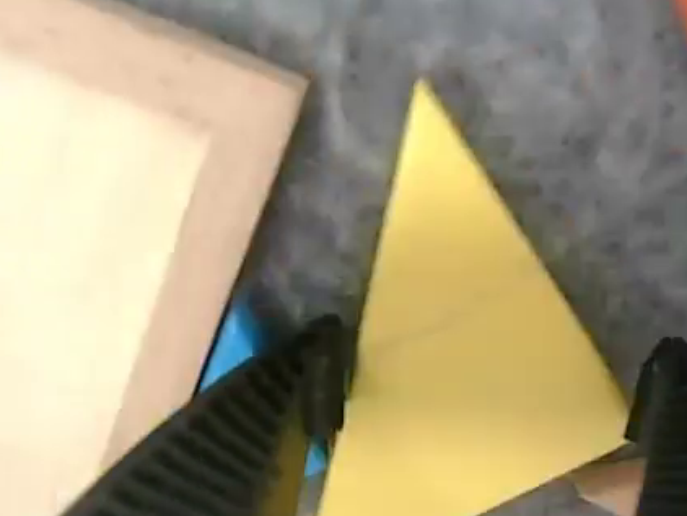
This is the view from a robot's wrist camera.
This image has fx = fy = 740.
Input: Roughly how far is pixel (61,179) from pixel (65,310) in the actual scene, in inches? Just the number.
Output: 0.9
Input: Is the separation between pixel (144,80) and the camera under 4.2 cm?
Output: No.
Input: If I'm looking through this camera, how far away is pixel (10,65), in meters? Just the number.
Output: 0.106
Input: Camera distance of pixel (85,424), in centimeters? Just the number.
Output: 13.2
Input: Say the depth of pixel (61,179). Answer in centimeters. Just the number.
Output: 11.3
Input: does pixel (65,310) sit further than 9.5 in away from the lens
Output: No.
